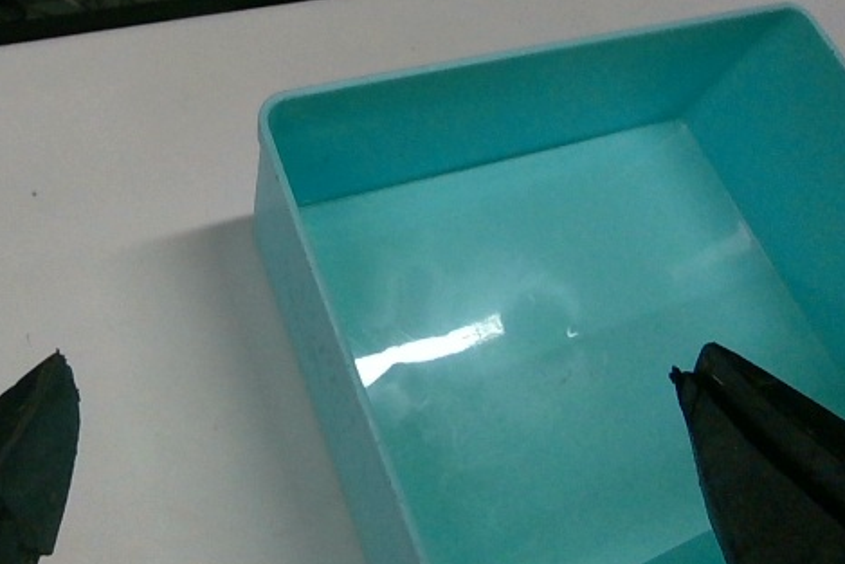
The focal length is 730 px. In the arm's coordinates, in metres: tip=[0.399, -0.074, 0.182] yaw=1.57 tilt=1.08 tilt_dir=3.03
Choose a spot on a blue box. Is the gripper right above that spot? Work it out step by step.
Blue box: pixel (555, 294)
Where the gripper would land: (246, 562)
Error right in the image ≈ 0.164 m
Error up in the image ≈ 0.130 m
Image right, in the arm's axes = (cos(yaw), sin(yaw)) = (cos(1.57), sin(1.57)) = (0.001, 1.000)
Image up, in the arm's axes = (-sin(yaw), cos(yaw)) = (-1.000, 0.001)
Move = error right · image right + error up · image up = 0.164 · (0.001, 1.000) + 0.130 · (-1.000, 0.001) = (-0.130, 0.164) m
New position = tip + move = (0.399, -0.074) + (-0.130, 0.164) = (0.269, 0.090) m
Distance to move = √((-0.130)² + 0.164²) = 0.209 m
Lined up (within 0.02 m)? 0.209 ≥ 0.02, so no
